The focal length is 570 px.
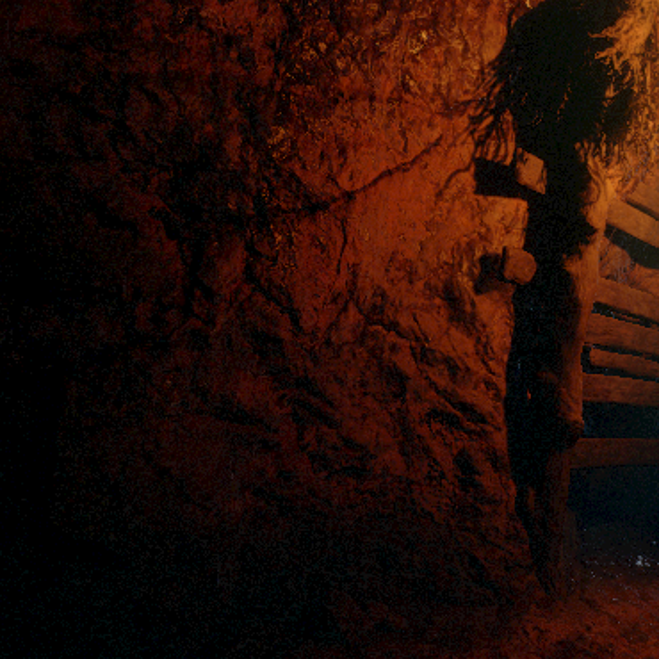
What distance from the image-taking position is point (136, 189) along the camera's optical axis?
8.98 feet

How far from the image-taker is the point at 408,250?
374 cm

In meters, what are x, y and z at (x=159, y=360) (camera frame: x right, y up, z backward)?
(-0.80, -0.13, -2.90)

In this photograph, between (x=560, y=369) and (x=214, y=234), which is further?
(x=560, y=369)

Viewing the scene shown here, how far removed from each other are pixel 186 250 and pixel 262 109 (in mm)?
859

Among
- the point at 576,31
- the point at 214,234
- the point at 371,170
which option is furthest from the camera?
the point at 576,31

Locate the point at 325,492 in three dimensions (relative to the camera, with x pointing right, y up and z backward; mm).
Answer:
(-4, -988, -3751)

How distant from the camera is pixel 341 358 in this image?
3649mm

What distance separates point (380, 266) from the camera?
357 centimetres

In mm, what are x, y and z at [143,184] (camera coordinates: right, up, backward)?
(-871, 703, -2757)

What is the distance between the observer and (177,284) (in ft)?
9.51

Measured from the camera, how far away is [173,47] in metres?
2.73

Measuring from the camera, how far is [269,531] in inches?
140

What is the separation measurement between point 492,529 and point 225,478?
1850mm

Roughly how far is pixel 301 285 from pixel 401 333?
98 centimetres

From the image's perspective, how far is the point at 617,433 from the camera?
6.16 metres

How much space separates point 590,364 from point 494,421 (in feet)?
3.95

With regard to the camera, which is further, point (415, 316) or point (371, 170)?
point (415, 316)

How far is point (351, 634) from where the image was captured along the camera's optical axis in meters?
3.28

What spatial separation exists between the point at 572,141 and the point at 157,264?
297cm

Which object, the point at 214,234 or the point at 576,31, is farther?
the point at 576,31

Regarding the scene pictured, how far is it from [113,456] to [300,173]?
5.48ft

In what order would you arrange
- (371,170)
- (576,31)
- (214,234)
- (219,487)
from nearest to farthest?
1. (214,234)
2. (219,487)
3. (371,170)
4. (576,31)
